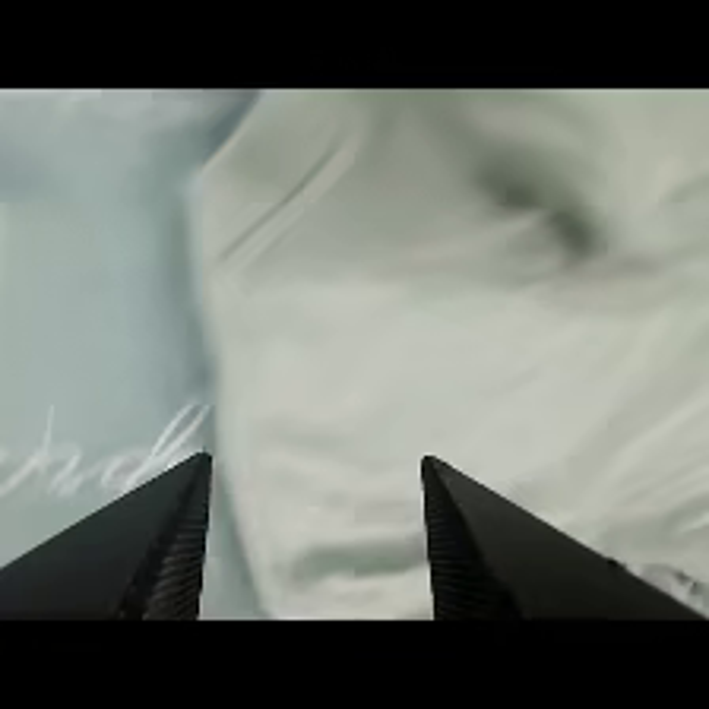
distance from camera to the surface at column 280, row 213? 20.2 centimetres, roughly.
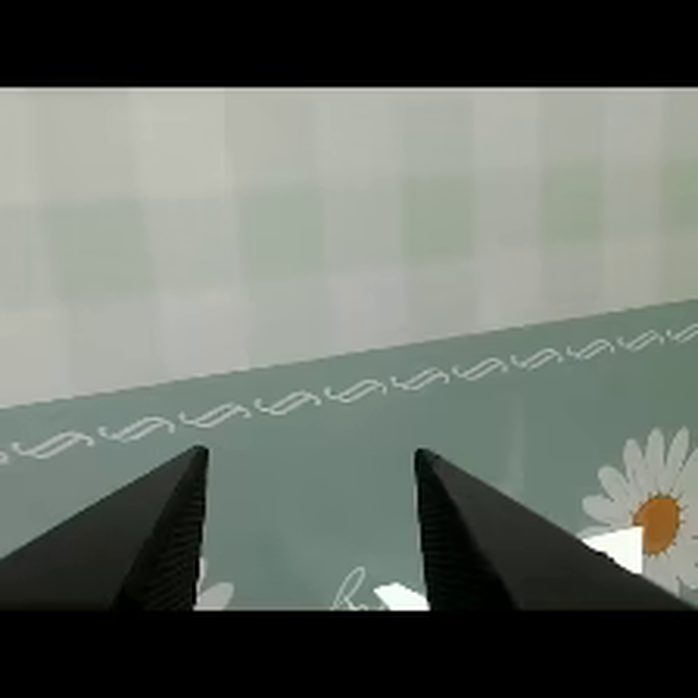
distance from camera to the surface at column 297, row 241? 33.9 centimetres, roughly.
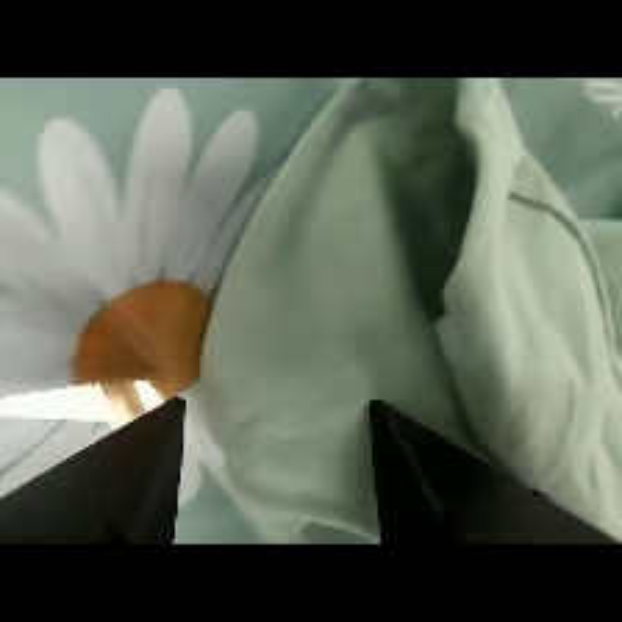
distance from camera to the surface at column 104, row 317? 15.9 centimetres, roughly.
